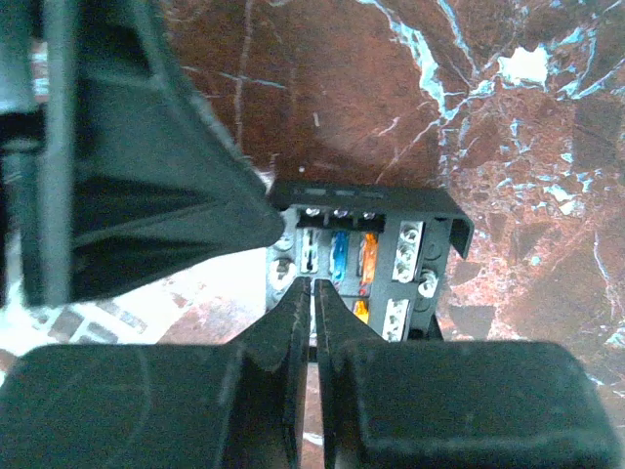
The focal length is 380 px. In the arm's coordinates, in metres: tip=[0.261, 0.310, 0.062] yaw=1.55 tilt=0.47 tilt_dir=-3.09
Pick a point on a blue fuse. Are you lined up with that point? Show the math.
Blue fuse: pixel (342, 236)
Where the gripper would land: (304, 258)
Error right in the picture ~ 0.017 m
Error up in the picture ~ 0.011 m
Picture right, in the arm's axes = (cos(yaw), sin(yaw)) = (cos(1.55), sin(1.55)) = (0.021, 1.000)
Picture up, in the arm's axes = (-sin(yaw), cos(yaw)) = (-1.000, 0.021)
Move = error right * picture right + error up * picture up = 0.017 * (0.021, 1.000) + 0.011 * (-1.000, 0.021) = (-0.011, 0.017) m
Goal = tip + move = (0.261, 0.310) + (-0.011, 0.017) = (0.250, 0.327) m
Length of the move = sqrt((-0.011)**2 + 0.017**2) = 0.02025 m
Lined up (within 0.02 m)? 0.02025 >= 0.02, so no
